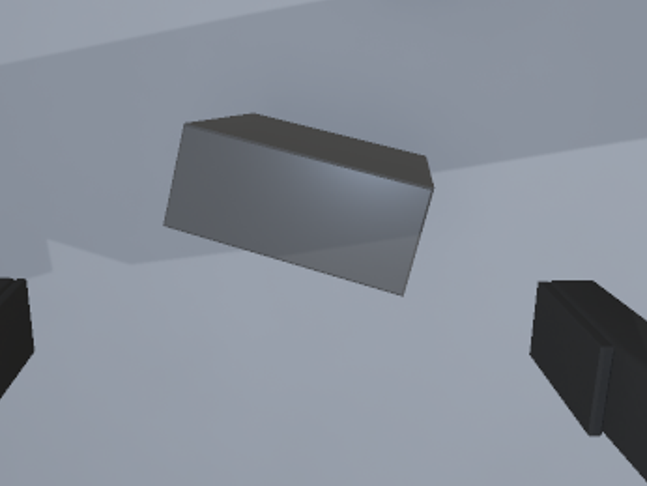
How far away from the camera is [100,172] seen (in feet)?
0.97

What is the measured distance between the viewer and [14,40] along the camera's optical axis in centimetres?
28.4

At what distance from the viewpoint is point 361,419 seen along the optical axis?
1.004 ft

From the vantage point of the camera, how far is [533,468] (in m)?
0.30

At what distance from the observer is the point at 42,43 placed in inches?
11.14

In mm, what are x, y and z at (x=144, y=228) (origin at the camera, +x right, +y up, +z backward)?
(-88, 7, -298)

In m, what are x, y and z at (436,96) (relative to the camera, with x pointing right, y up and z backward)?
(0.048, 0.063, -0.266)

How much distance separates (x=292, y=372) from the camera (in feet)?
1.00

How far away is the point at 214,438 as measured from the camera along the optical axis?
0.32 meters

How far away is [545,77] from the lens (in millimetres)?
259

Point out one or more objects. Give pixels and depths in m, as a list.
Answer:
- box [301, 197]: 0.189 m
